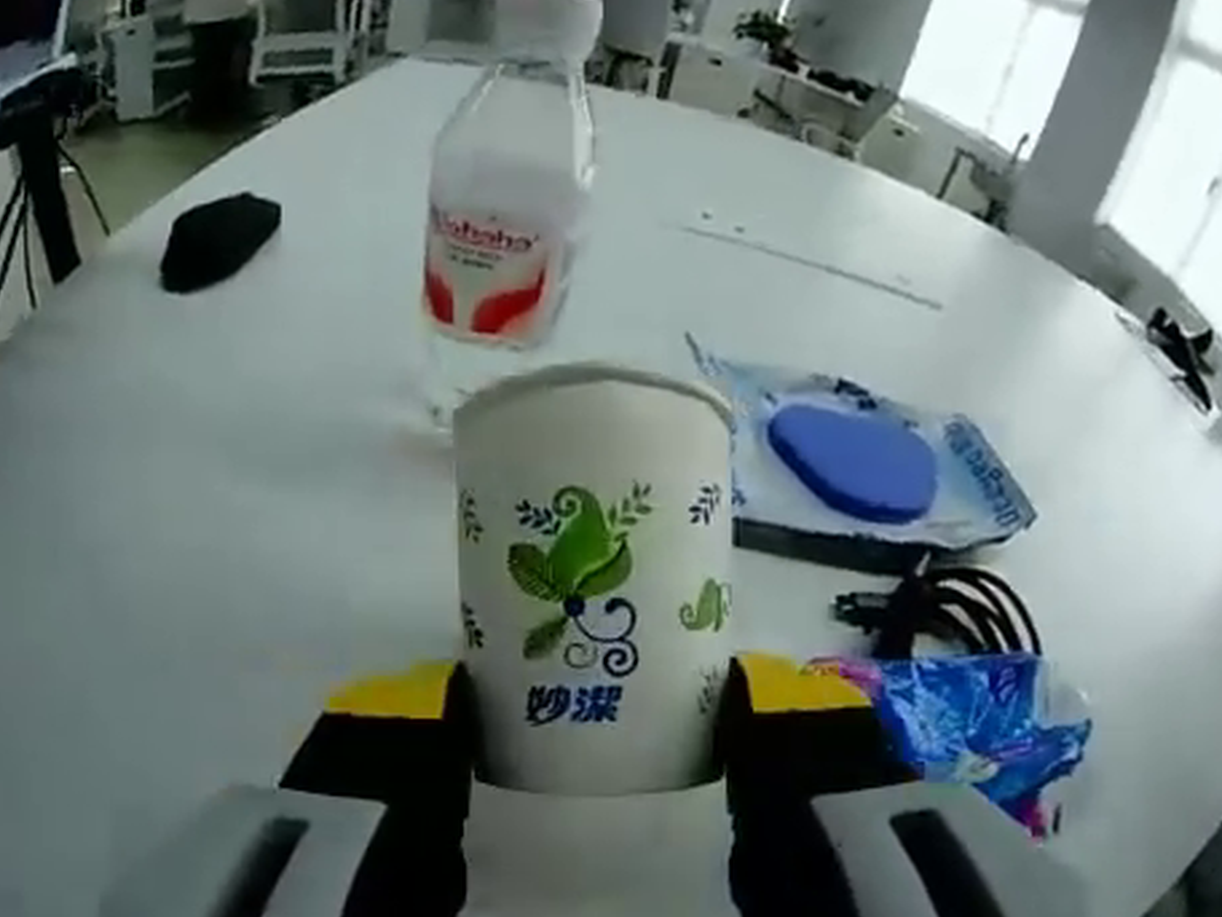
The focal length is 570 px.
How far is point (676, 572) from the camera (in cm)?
9.6
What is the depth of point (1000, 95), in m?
2.522
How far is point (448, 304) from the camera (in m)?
0.184
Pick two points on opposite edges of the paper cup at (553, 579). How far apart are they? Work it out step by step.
Real size ≈ 5.1 cm
Edges: (459, 579), (727, 579)
Apparent size = 727 - 459 = 268 px
